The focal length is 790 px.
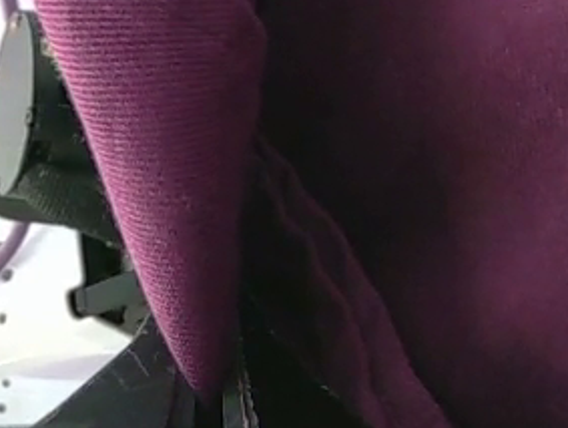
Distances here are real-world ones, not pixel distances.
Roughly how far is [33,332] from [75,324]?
0.066ft

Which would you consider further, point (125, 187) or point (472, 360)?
point (472, 360)

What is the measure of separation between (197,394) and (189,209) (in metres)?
0.021

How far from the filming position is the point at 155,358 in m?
0.099

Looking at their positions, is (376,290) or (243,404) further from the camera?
(376,290)

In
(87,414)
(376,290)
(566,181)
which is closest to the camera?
(87,414)

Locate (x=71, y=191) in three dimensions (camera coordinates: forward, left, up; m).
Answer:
(0.237, 0.065, 0.007)

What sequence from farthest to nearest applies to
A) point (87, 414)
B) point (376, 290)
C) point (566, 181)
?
point (376, 290) > point (566, 181) > point (87, 414)

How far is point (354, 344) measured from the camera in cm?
12.2

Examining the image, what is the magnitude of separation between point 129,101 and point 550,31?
57 mm

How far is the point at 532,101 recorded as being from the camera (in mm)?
111

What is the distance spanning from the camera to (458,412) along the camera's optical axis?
0.121 meters

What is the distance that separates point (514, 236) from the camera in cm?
11.3

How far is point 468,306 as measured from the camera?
0.388 ft

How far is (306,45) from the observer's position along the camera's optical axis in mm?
138

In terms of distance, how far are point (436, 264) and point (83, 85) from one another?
6.1 centimetres

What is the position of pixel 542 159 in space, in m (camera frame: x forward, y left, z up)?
(0.111, -0.035, 0.007)

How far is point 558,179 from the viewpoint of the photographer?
109 mm

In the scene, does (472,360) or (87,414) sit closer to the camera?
(87,414)

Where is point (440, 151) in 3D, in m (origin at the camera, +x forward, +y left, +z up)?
(0.122, -0.024, 0.010)

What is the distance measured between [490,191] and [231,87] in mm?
43

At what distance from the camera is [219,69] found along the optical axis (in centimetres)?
9.4
